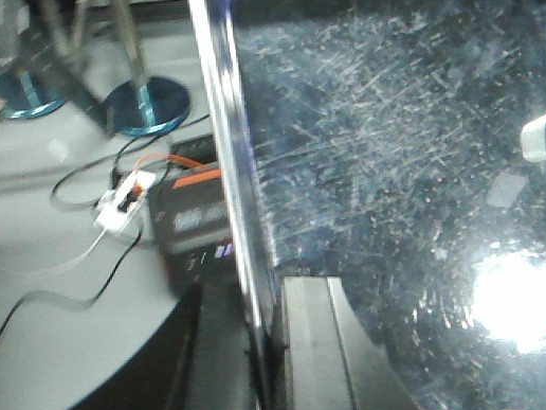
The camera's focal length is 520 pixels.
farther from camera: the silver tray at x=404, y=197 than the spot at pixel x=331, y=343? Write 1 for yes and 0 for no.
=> 1
